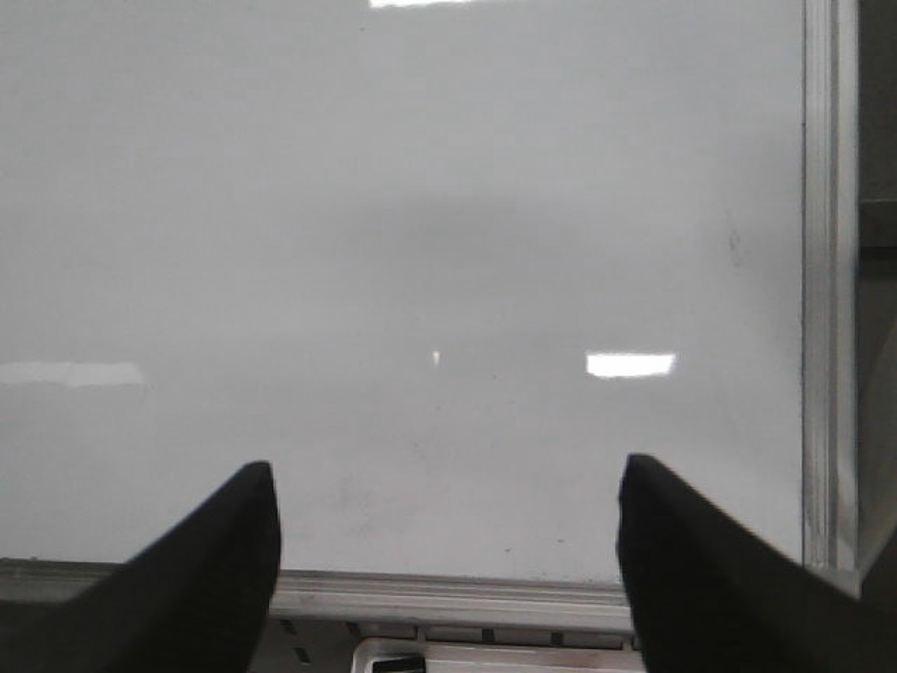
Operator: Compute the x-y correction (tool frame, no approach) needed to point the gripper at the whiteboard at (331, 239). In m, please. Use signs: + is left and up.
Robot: (0.050, 0.002)
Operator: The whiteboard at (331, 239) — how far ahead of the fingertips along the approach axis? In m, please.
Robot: 0.186
